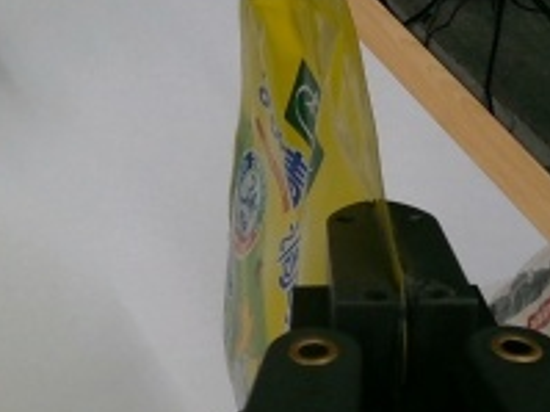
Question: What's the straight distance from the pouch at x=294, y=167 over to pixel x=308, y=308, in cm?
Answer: Around 5.2cm.

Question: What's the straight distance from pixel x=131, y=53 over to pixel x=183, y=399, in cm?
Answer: Around 28.8cm.

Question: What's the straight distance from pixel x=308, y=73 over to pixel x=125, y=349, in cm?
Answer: Around 29.2cm.

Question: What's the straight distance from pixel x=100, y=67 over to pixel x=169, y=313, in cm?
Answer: Around 21.9cm.

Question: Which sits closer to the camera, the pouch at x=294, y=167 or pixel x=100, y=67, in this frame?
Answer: The pouch at x=294, y=167 is in front.

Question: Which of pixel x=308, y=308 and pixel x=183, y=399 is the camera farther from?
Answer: Pixel x=183, y=399 is further away.

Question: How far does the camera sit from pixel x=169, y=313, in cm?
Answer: Approximately 39.1cm.

